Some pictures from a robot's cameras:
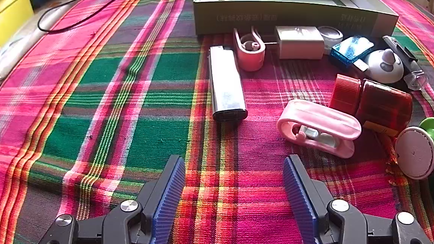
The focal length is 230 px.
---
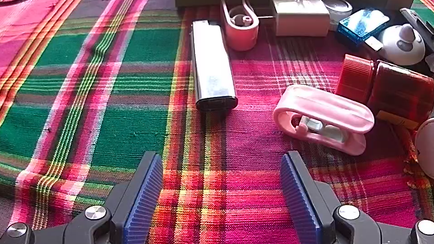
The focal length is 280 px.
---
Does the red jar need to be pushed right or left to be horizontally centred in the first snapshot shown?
left
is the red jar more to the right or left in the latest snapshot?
right
